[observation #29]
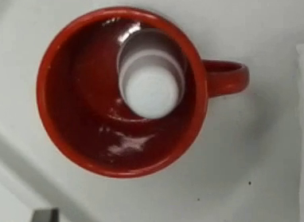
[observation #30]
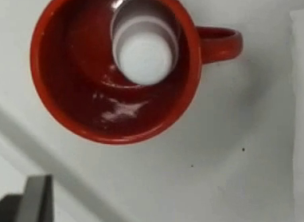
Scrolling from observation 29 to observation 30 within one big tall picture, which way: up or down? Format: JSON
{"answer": "down"}
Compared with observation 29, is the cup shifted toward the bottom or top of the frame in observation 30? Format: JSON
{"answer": "top"}
